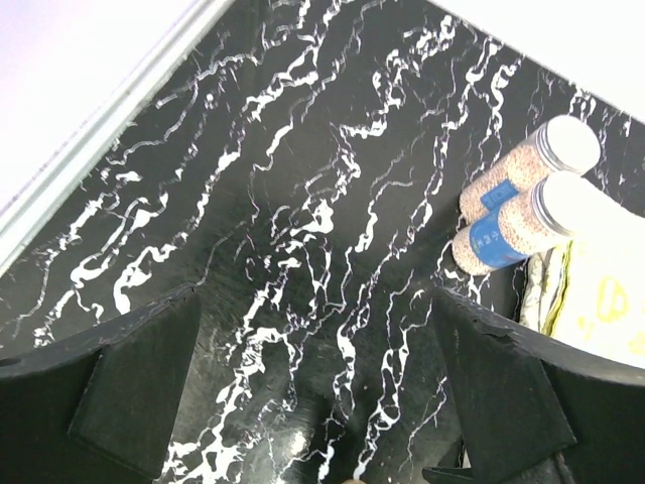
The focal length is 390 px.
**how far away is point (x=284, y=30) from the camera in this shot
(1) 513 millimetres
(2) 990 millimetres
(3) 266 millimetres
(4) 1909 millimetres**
(1)

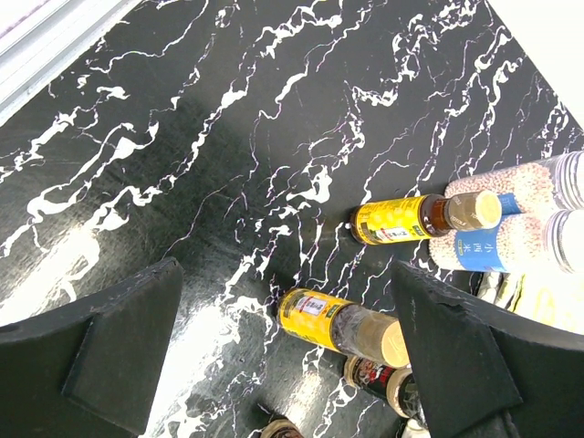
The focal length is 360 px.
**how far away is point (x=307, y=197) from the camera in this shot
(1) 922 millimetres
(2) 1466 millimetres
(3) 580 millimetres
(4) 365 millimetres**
(4)

